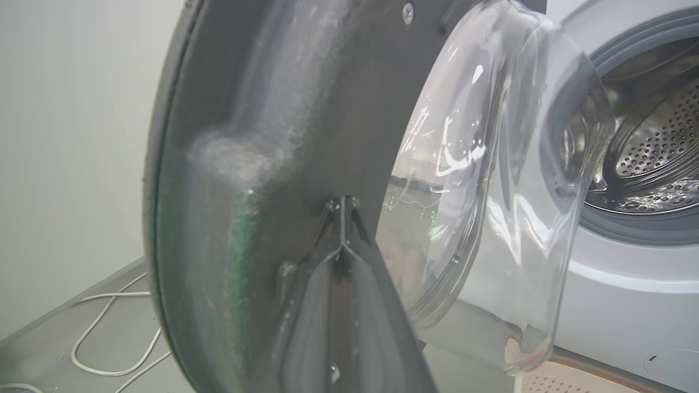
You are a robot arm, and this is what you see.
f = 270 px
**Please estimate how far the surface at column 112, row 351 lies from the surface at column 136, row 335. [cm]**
Approximately 5.9 centimetres

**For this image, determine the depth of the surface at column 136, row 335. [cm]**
Approximately 68.9 centimetres

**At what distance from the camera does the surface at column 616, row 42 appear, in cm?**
Approximately 34.0 centimetres

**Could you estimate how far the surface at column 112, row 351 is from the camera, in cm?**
Approximately 65.0 centimetres

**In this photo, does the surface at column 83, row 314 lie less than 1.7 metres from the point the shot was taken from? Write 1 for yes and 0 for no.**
1

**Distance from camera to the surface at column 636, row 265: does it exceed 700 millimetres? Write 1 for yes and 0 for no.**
0

